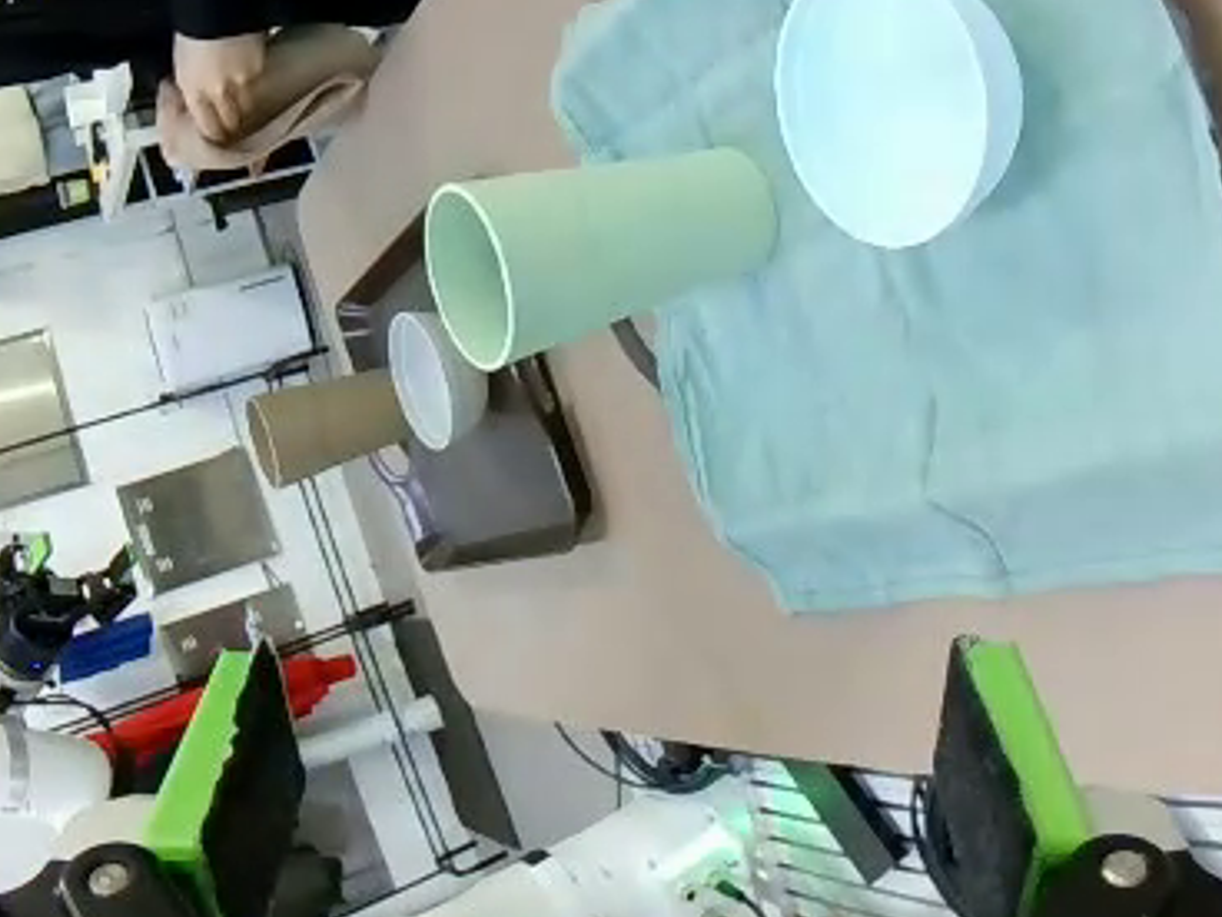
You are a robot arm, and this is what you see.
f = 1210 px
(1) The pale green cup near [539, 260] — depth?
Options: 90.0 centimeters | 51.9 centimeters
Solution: 51.9 centimeters
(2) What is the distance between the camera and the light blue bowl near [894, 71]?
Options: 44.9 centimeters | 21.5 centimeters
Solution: 44.9 centimeters
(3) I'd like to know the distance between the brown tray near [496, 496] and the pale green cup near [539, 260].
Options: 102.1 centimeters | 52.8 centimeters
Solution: 52.8 centimeters
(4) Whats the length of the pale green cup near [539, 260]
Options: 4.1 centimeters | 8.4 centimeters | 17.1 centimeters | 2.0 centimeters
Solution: 17.1 centimeters
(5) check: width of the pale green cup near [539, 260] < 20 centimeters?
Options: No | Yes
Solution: Yes
